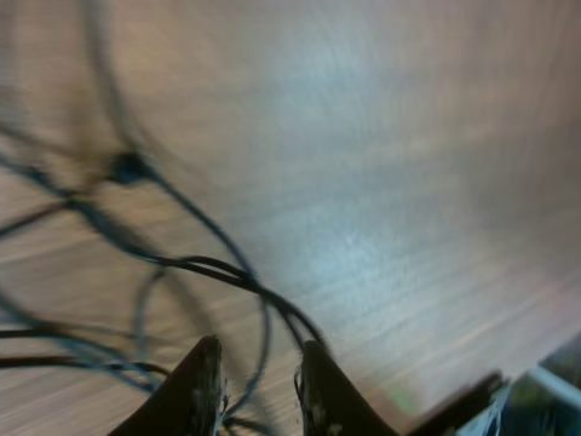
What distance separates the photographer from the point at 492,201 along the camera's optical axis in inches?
13.99

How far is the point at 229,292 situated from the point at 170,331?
0.129 ft

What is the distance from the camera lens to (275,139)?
20.6cm

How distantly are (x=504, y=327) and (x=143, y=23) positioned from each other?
1.670 feet

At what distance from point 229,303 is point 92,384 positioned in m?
0.084

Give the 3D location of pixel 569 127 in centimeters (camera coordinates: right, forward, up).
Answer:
(26.1, 38.3, 8.5)

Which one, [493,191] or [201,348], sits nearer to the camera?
[201,348]

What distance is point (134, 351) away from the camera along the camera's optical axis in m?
0.207

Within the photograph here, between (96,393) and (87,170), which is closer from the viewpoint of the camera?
(87,170)

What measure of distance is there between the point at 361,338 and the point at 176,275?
182 millimetres

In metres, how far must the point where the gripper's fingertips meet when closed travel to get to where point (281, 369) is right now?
0.202

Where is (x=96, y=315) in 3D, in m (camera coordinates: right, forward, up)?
(-0.096, 0.187, -0.048)

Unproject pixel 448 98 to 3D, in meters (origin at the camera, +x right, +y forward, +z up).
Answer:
(0.106, 0.271, 0.080)

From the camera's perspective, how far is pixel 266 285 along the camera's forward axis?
24.2cm

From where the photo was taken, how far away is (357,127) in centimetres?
23.5

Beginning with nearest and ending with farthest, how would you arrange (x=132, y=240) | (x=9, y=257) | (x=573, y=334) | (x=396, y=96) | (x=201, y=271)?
(x=9, y=257)
(x=132, y=240)
(x=201, y=271)
(x=396, y=96)
(x=573, y=334)

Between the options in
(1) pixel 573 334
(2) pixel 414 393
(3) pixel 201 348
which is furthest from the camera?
(1) pixel 573 334

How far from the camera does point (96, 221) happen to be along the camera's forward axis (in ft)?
0.557

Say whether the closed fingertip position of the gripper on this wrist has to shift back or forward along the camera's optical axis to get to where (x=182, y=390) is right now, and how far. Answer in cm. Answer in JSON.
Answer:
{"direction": "back", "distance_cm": 3.0}

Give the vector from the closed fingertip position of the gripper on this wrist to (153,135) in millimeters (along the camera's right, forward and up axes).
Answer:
(-54, 75, 71)

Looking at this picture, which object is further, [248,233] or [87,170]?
[248,233]

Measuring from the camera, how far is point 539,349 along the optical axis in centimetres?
60.3

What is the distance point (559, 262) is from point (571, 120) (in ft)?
0.685

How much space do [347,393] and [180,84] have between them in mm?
146

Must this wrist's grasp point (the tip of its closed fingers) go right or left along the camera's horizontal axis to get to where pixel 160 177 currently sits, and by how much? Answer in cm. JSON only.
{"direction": "left", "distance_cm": 5.3}

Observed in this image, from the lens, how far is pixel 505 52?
0.935 ft

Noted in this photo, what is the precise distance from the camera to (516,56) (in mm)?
294
